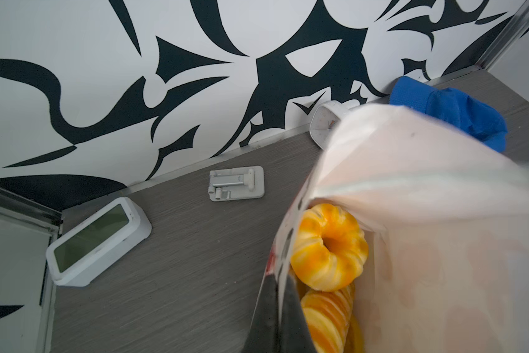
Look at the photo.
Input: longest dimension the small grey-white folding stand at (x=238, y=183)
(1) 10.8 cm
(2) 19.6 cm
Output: 1
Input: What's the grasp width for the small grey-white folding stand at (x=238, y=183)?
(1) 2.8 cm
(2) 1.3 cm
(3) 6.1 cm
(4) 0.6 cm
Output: 3
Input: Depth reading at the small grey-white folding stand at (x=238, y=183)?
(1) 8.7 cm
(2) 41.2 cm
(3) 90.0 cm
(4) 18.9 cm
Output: 2
